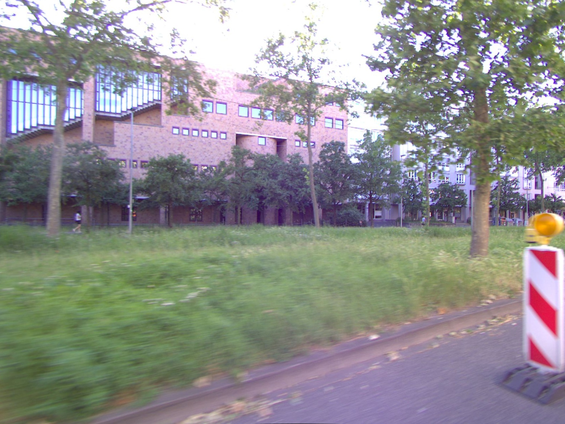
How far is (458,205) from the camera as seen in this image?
65.1 m

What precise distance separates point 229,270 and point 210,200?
122 feet

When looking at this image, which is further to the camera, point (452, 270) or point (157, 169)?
point (157, 169)

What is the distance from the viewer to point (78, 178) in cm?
2332

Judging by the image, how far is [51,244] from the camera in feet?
38.6

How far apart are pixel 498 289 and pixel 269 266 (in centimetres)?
395

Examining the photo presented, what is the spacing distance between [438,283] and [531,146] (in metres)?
5.98

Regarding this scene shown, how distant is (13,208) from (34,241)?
3860 cm

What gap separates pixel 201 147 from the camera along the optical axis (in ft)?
151

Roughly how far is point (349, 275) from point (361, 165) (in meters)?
36.1

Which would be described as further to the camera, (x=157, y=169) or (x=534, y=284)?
(x=157, y=169)

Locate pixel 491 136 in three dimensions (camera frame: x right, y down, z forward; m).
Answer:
(4.25, -1.48, 6.88)

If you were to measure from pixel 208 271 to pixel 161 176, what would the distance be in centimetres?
2199

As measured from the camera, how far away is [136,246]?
10861 mm

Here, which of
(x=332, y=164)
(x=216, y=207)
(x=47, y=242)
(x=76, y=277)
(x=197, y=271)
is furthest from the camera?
(x=216, y=207)

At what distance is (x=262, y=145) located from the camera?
48888mm

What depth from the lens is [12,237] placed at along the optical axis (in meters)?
11.1

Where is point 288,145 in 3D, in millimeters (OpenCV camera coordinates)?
(926, -9265, 50269)

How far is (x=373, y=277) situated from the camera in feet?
16.6

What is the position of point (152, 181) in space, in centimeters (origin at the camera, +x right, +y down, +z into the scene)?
(-1058, -238, 2893)

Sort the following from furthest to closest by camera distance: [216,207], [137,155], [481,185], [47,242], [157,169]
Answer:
[216,207], [137,155], [157,169], [47,242], [481,185]

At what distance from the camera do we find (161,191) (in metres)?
26.8
